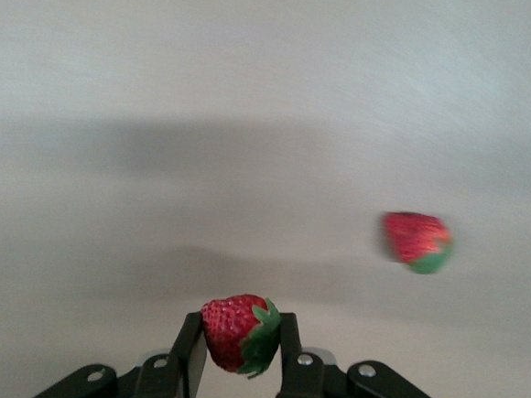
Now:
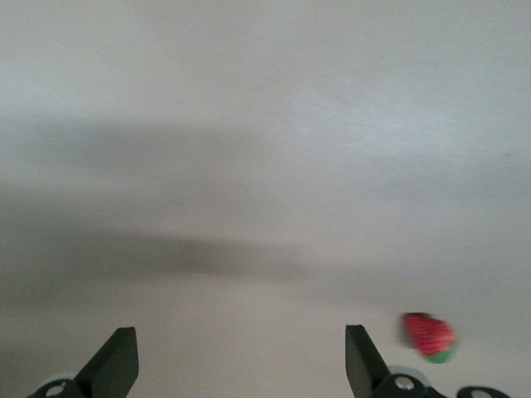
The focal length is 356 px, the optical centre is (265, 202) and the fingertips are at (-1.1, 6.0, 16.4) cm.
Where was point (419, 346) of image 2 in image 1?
[401, 253]
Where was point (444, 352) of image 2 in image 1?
[433, 256]
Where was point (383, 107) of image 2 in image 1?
out of view
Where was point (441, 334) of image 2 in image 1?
[429, 232]
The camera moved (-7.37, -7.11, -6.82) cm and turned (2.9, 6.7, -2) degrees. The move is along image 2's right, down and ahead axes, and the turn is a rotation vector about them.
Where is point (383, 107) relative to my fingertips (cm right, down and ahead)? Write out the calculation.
In image 1: out of view, so can't triangulate
Depth: about 25.1 cm
Right of the camera = (x - centre x) * depth / focal length = (383 - 265) * 25.1 / 356 = 8.3 cm
Down from the camera = (y - centre y) * depth / focal length = (107 - 202) * 25.1 / 356 = -6.7 cm
Offset = (right, down, depth) - fingertips = (8.3, -6.7, 25.1) - (-1.1, 6.0, 16.4) = (9.4, -12.7, 8.7) cm
Between the fingers? no
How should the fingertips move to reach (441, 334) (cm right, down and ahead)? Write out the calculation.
In image 1: (429, 232)
Lens distortion: small
With the camera's turn undone = (429, 232) rotated by (-2.9, -6.7, 2) degrees = (380, 253)
Shift in y = 253 - 334 = -81 px
Pixels from centre = 253 - 202 = 51 px
Depth = (focal length * move down - pixels from centre * move ahead) / shift = (356 * (-7.11) - 51 * (-6.82)) / (-81) = (-2531.16 - (-347.82)) / (-81) = -2183.34 / (-81) = 27.0 cm
Right of the camera: about 13.6 cm
Down from the camera: about 10.1 cm
Offset = (right, down, depth) - fingertips = (13.6, 10.1, 27.0) - (-1.1, 6.0, 16.4) = (14.7, 4.1, 10.6) cm
Between the fingers? no
